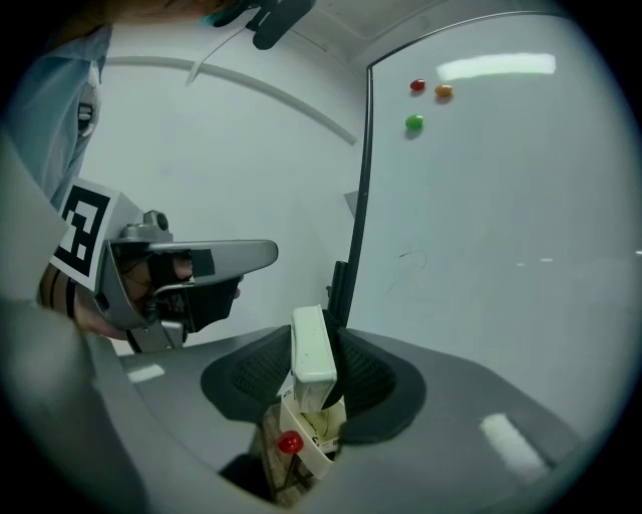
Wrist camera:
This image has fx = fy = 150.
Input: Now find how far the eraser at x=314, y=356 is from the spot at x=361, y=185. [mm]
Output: 247 mm
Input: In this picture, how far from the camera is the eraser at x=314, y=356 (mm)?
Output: 86 mm
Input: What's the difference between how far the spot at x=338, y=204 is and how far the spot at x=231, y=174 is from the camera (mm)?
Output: 380 mm
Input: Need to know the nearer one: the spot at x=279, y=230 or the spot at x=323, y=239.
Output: The spot at x=279, y=230
